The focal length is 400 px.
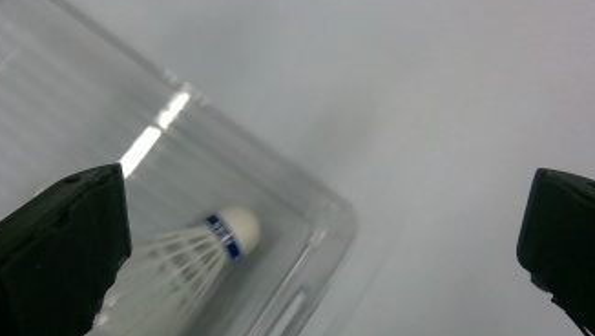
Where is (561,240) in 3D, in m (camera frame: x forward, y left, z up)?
(0.079, -0.052, -0.014)

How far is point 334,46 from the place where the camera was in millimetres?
233

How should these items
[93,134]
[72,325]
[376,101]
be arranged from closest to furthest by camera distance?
1. [72,325]
2. [93,134]
3. [376,101]

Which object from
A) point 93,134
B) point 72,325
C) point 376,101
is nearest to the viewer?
point 72,325

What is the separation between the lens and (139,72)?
21.9 cm

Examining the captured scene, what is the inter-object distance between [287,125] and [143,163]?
81mm

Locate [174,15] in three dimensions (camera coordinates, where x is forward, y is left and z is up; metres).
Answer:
(0.226, 0.071, 0.088)

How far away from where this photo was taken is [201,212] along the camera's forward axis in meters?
0.21

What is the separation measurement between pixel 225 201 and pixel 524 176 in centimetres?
17.2

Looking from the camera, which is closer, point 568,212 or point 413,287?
point 568,212

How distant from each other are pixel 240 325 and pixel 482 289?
0.13m

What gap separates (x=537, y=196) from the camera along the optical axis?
8.4 centimetres

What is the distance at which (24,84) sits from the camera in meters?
0.21

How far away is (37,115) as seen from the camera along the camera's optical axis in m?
0.21

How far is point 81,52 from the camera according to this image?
0.22 m

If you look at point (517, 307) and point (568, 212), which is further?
point (517, 307)

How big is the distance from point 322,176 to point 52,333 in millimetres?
168

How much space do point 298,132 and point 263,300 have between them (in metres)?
0.09

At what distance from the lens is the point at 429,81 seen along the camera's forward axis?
236mm

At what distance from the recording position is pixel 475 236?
0.22 metres

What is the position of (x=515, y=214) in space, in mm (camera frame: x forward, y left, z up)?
(228, -124, -27)

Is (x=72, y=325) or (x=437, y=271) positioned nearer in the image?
(x=72, y=325)

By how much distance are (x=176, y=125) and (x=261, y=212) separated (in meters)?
0.07
